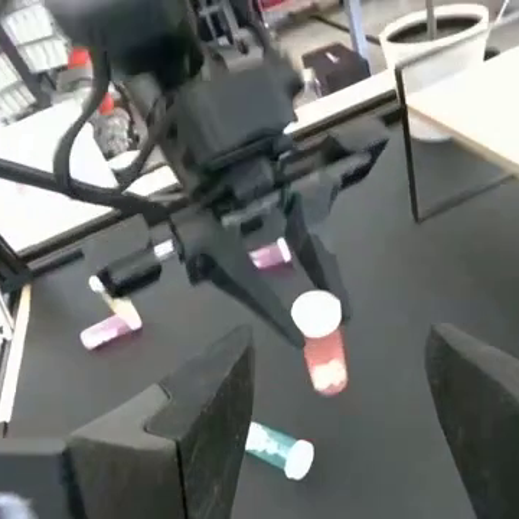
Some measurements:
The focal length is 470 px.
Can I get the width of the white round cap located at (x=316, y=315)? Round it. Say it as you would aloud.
Three centimetres.

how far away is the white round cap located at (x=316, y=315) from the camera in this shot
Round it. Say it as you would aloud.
Twenty-five centimetres.

